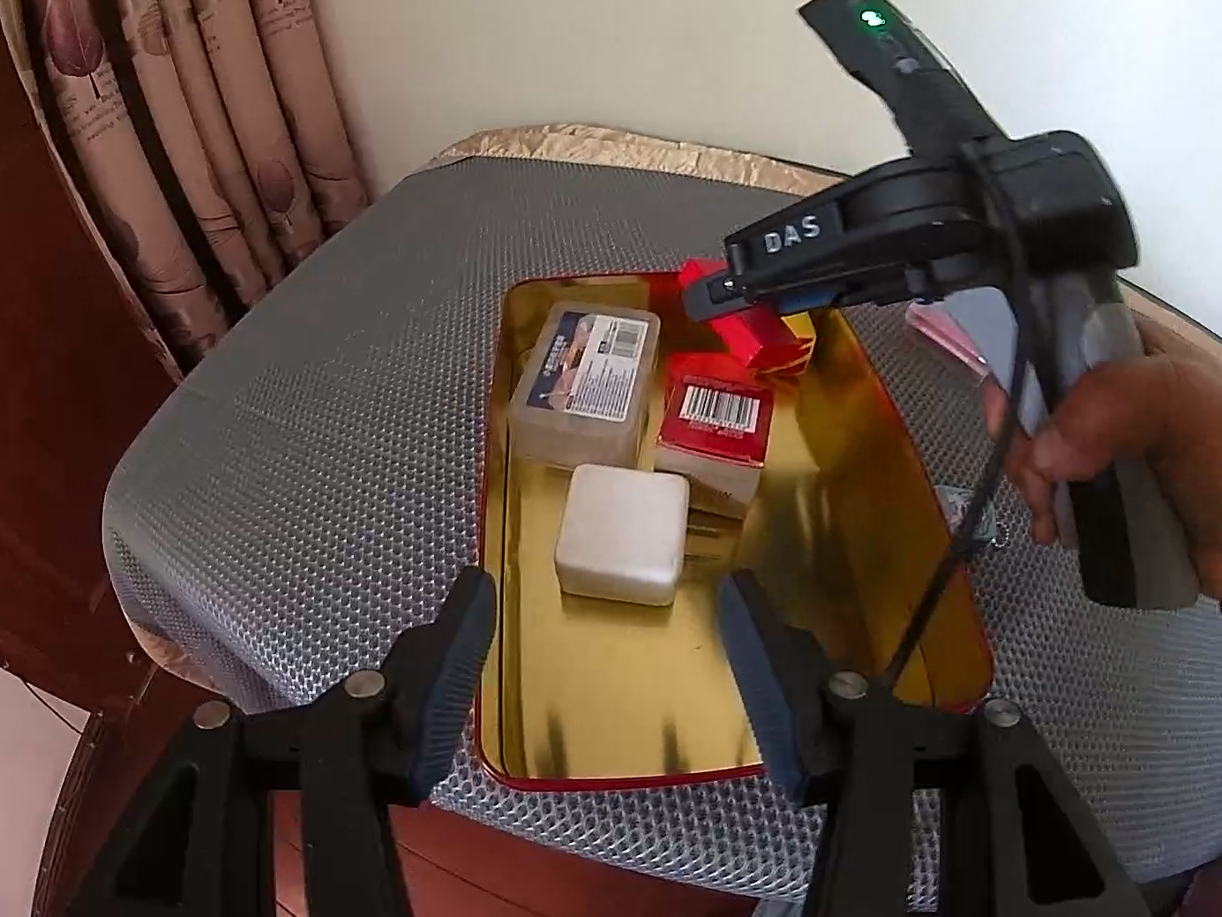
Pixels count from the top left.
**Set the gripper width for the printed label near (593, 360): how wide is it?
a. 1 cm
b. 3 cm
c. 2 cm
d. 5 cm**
d. 5 cm

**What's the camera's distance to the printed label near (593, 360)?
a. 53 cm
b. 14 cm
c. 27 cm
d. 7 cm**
c. 27 cm

